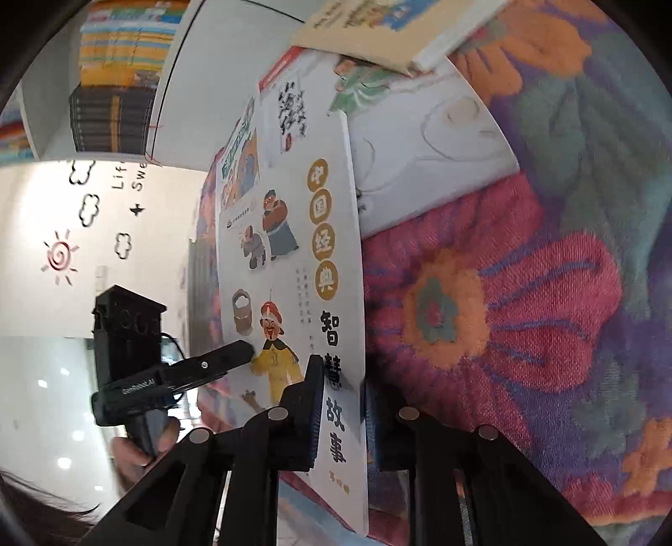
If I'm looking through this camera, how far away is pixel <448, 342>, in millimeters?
approx. 85 millimeters
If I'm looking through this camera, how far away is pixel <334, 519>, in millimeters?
approx. 133 millimeters
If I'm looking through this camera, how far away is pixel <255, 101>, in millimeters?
approx. 221 millimeters
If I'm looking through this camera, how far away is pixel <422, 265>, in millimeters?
approx. 94 millimeters
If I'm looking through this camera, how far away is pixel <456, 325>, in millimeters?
approx. 83 millimeters
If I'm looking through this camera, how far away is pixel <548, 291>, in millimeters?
approx. 58 millimeters
